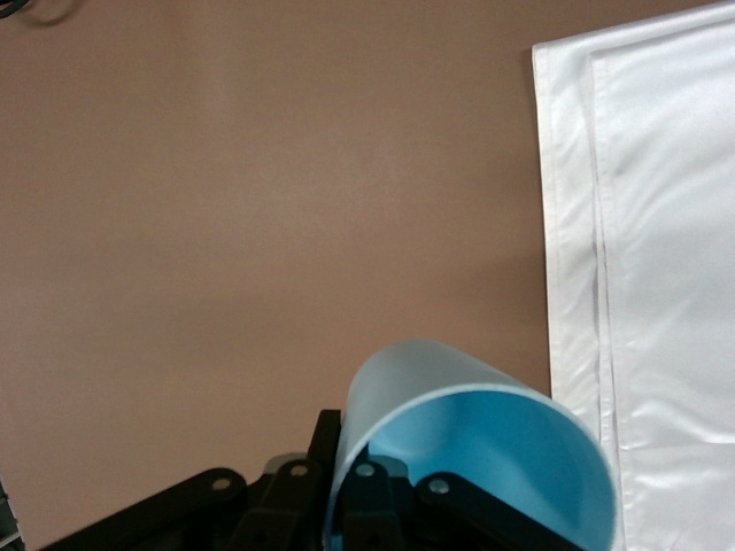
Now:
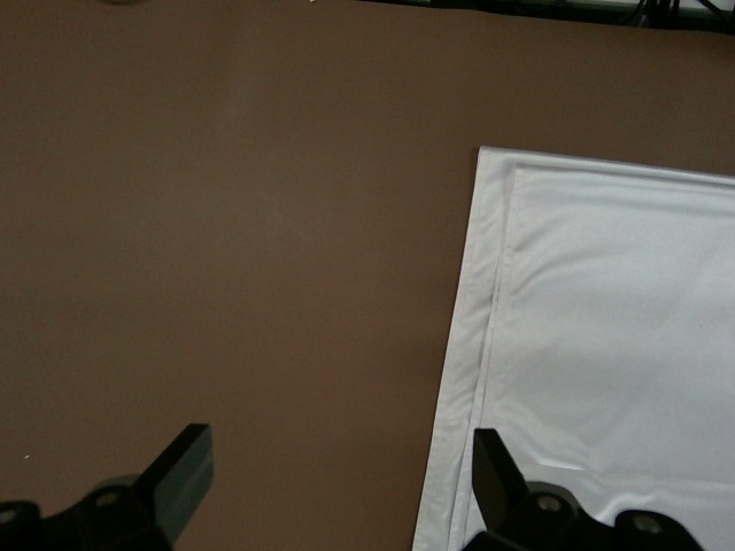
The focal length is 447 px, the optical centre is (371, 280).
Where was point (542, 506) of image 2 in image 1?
on the gripper
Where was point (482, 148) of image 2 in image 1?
[536, 48]
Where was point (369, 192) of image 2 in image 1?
[399, 154]
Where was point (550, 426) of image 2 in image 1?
[716, 393]
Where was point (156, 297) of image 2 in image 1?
[201, 340]
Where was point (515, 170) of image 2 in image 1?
[591, 63]
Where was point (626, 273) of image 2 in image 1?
out of view
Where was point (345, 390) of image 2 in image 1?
hidden
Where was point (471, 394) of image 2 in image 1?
[594, 373]
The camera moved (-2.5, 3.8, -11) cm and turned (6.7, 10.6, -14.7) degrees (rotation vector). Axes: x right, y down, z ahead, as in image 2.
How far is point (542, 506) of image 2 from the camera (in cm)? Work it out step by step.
In image 1: it moves with the camera, so can't triangulate
Depth ≈ 10.4 cm
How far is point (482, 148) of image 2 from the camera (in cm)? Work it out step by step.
In image 1: (536, 48)
Lens distortion: small
Without the rotation = (536, 48) rotated by (-6.7, -10.6, 14.7) degrees = (484, 155)
Parallax in y = 155 − 148 = 7 px, too small to triangulate
Depth ≈ 51.5 cm
